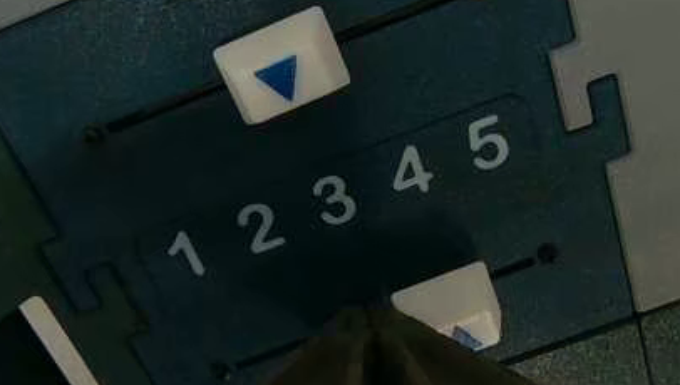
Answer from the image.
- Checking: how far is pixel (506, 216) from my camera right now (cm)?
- 13.9 centimetres.
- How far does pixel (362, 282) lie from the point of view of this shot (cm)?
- 14.2 centimetres.
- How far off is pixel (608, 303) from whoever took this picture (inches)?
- 5.9 inches.
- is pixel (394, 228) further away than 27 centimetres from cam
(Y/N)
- N.
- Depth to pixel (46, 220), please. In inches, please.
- 5.2 inches.
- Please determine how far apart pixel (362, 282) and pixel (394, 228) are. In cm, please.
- 1.3 centimetres.
